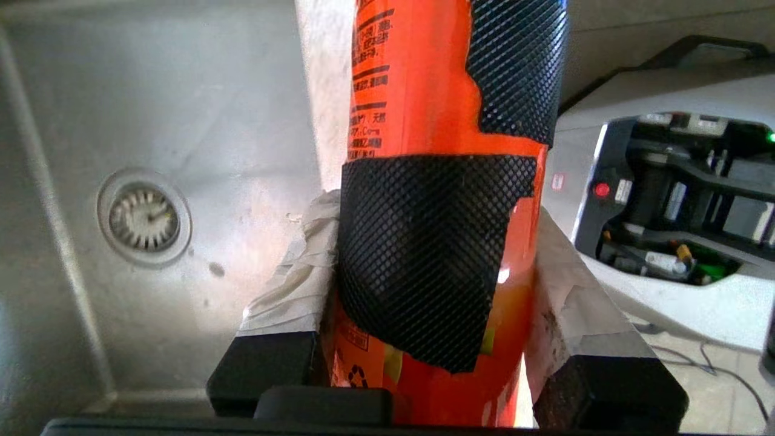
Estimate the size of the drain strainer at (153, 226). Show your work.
Physical span ≈ 11.4 cm
Opposite edges: (107, 180), (180, 253)
Span in the image = √((180 - 107)² + (253 - 180)²) = 103 px
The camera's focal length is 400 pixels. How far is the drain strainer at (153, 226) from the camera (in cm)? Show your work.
Distance from the camera = focal length · physical span / span in the image = 400 · 11.4 / 103 = 44.3 cm
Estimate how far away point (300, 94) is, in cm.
42.1
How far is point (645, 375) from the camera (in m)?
0.078
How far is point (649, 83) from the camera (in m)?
0.742
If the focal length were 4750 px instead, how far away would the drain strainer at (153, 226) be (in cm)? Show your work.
Distance from the camera = focal length · physical span / span in the image = 4750 · 11.4 / 103 = 525.7 cm
